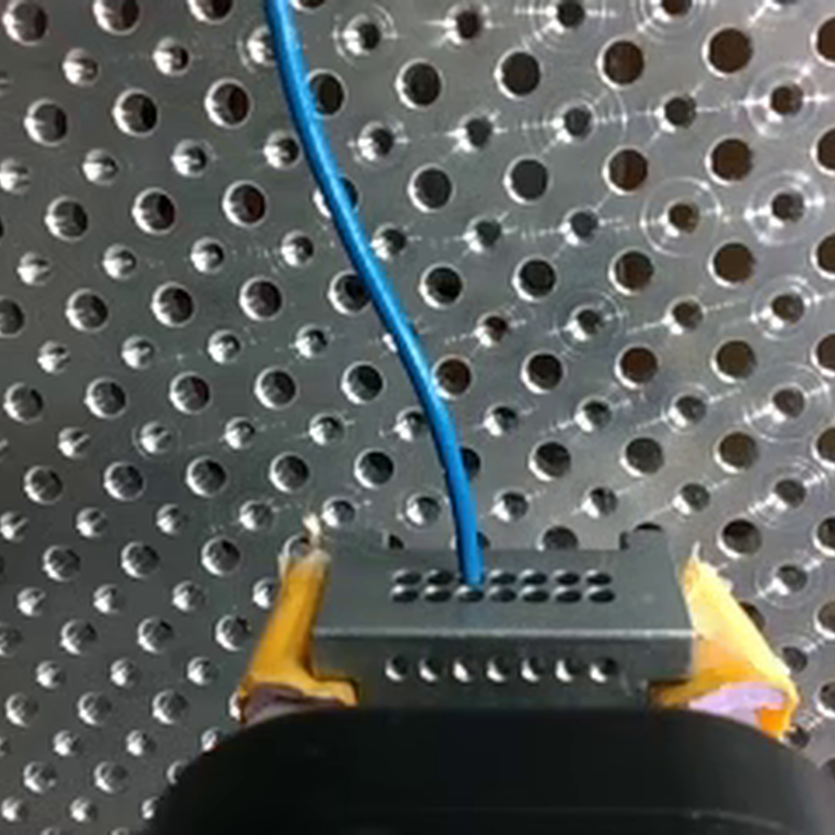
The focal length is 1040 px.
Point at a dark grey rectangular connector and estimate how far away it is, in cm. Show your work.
Pixel: (572, 631)
Edges: (318, 619), (690, 619)
Span in the image = 690 - 318 = 372 px
Actual span ~ 4.3 cm
Depth = focal length * actual span / span in the image = 1040 * 4.3 / 372 = 12.0 cm
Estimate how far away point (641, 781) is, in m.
0.082
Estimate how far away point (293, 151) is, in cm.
22.2
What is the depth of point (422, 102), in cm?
21.5
